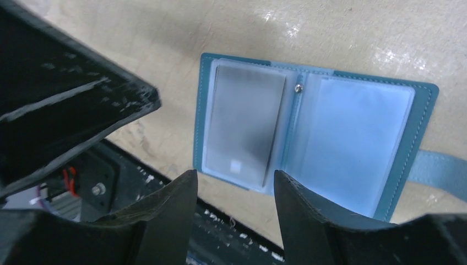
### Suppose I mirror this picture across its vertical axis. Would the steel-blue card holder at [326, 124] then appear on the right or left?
Left

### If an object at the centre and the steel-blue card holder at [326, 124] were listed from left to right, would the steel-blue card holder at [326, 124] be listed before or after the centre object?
After

